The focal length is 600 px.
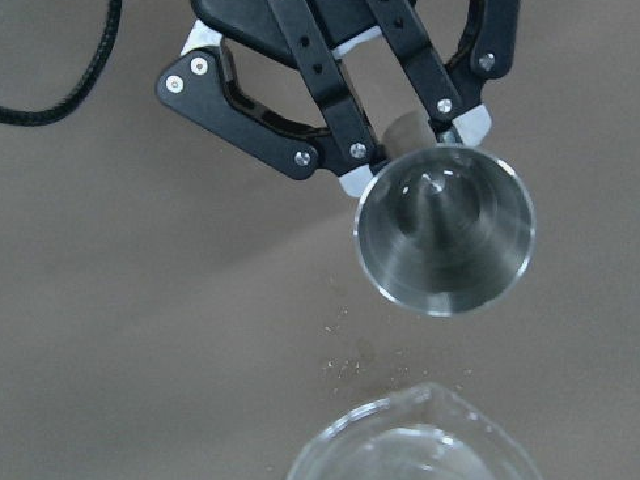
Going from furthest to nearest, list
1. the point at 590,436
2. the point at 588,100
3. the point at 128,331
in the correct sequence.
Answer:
the point at 128,331, the point at 588,100, the point at 590,436

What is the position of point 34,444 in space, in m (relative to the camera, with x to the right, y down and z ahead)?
(-0.165, 0.118, 0.363)

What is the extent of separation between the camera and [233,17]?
17.8 cm

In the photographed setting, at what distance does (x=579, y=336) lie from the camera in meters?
0.319

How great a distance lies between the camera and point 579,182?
1.079 ft

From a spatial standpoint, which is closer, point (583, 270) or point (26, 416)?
point (583, 270)

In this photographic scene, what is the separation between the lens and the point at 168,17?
0.384 meters

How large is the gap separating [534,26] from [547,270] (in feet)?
0.466

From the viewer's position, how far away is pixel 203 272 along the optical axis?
359 mm

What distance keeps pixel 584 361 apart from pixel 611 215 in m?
0.081

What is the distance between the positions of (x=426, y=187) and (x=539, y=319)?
17.8 cm

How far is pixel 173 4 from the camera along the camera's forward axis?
0.384 m

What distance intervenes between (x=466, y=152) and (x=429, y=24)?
0.236 meters

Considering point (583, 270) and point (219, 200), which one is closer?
point (583, 270)

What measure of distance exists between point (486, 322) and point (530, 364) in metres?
0.032

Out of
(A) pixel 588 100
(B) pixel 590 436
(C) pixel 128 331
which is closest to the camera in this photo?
(B) pixel 590 436

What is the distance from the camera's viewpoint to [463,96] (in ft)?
0.597

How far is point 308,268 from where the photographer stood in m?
0.349

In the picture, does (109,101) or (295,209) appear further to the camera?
(109,101)

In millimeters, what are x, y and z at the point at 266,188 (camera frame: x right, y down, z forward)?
(-32, -30, 359)

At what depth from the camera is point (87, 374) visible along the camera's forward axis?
0.363 metres

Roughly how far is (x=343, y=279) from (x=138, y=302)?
12.2cm

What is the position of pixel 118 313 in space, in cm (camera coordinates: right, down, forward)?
(-11.8, 4.3, 36.4)
